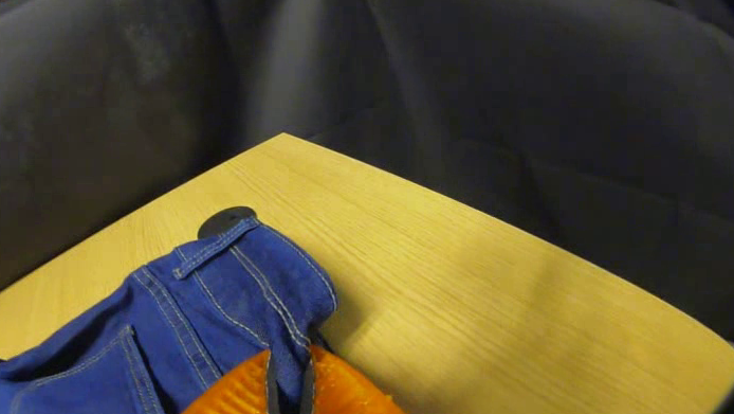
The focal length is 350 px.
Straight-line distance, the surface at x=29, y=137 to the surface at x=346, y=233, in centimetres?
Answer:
38.1 cm
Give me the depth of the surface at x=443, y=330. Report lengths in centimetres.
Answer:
18.3 cm
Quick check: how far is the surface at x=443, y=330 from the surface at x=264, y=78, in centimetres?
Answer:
44.3 cm
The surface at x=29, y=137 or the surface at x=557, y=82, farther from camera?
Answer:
The surface at x=557, y=82
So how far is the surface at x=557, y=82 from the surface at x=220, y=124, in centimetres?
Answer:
53.3 cm
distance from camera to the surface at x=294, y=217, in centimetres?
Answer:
29.2 cm
